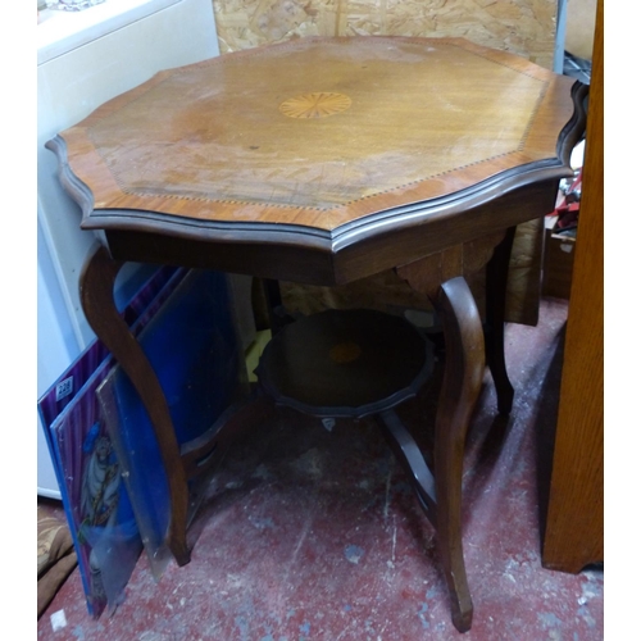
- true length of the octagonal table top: 2.4 feet
